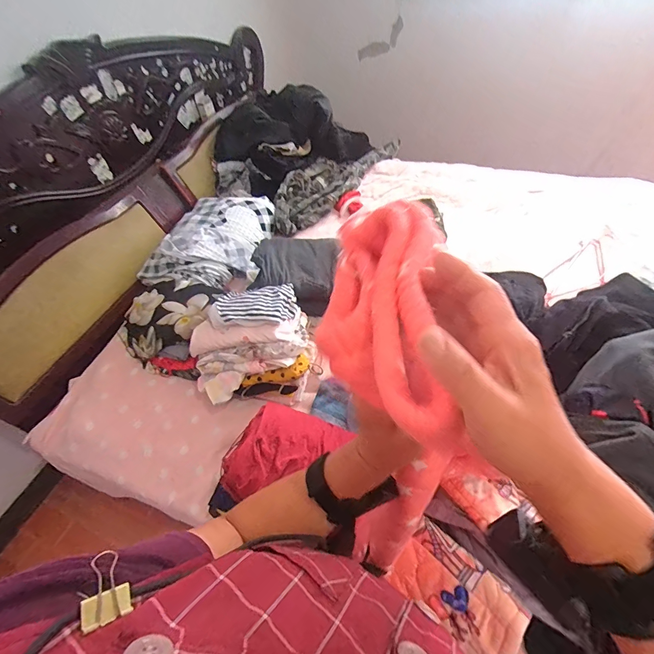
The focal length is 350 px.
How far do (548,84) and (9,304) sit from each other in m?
2.84

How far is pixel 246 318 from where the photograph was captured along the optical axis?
0.93 meters

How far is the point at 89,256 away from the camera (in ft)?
4.02

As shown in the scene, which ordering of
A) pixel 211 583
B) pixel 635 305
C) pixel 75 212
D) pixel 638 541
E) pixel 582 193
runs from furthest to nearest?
pixel 582 193 > pixel 75 212 > pixel 635 305 > pixel 211 583 > pixel 638 541

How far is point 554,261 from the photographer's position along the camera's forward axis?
1213 mm

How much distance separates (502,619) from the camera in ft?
1.96

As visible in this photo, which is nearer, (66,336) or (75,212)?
(66,336)

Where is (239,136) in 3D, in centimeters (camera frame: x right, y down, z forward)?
(-36.6, -79.0, 146.0)

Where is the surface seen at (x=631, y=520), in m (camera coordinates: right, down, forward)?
(0.157, 0.100, 0.181)

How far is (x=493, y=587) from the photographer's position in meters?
0.62

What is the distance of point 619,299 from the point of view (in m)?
0.88

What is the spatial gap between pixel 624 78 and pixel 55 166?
110.26 inches

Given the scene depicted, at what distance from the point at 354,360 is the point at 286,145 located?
1.50m

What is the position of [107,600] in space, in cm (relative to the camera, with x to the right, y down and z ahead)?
(-12.6, 15.7, 20.2)

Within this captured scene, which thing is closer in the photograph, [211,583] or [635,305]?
[211,583]

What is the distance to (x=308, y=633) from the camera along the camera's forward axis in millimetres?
229

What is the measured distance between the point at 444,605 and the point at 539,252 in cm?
112.2

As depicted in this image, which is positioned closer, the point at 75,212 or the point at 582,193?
the point at 75,212

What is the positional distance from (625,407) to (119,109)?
1.71 m

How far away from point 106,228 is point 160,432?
30.25 inches

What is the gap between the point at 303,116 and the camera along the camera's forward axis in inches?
62.44

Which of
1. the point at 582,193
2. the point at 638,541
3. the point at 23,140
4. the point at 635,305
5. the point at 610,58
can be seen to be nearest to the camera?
the point at 638,541

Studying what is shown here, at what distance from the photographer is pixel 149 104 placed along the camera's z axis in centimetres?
134.6
